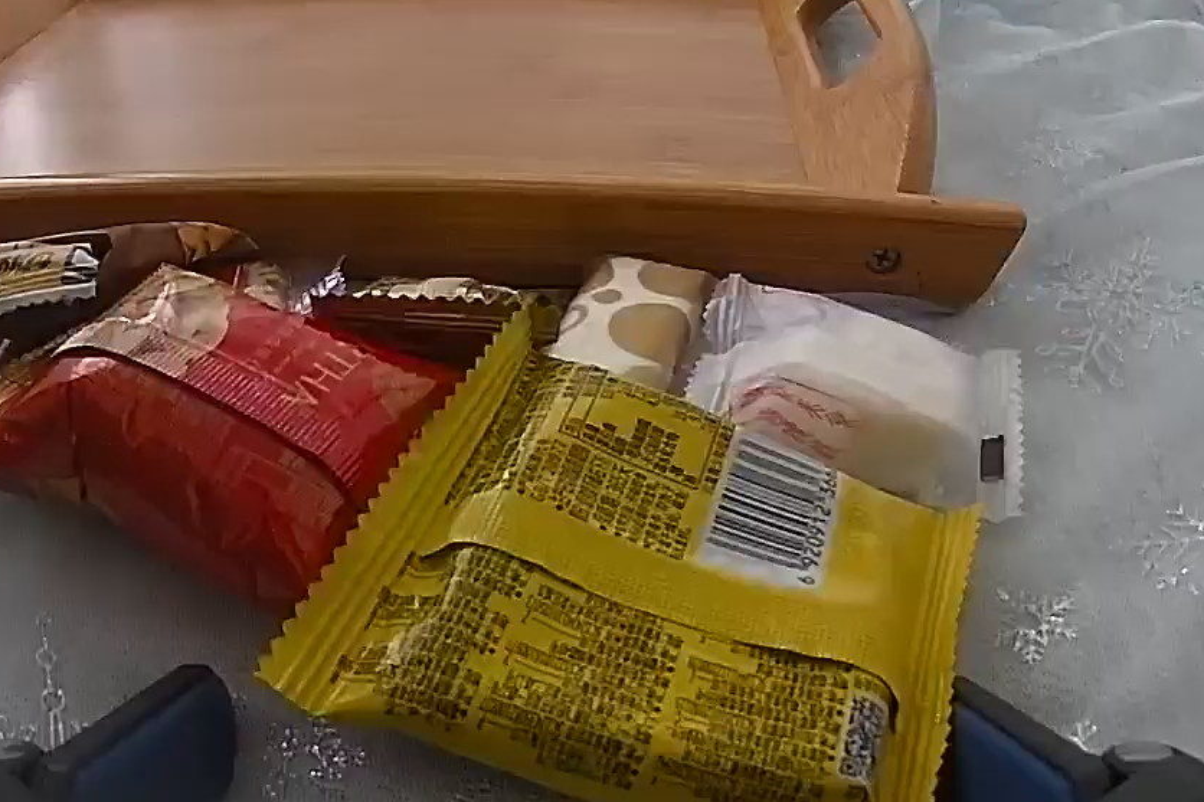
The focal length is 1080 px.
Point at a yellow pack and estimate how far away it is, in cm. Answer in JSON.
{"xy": [657, 593], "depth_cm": 14.3}
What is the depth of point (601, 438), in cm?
15.7
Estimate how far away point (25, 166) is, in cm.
28.6
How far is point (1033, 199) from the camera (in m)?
0.27
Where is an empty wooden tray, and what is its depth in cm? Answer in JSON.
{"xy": [355, 89], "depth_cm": 31.7}
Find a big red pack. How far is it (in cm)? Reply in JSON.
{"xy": [210, 421], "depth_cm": 15.2}
